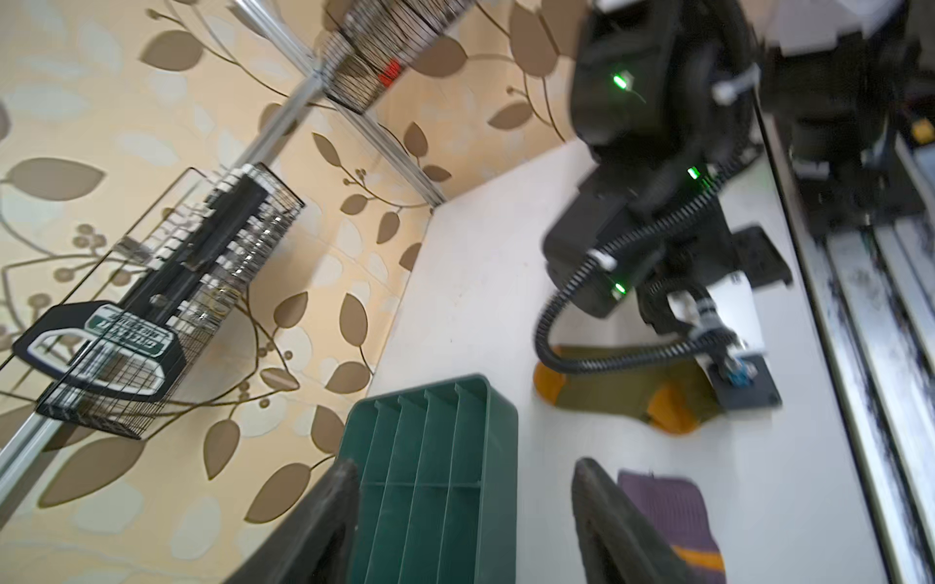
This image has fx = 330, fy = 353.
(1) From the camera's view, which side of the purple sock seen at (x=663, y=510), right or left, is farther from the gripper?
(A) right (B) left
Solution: A
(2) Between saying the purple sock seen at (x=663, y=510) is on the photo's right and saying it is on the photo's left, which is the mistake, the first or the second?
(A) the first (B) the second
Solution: B
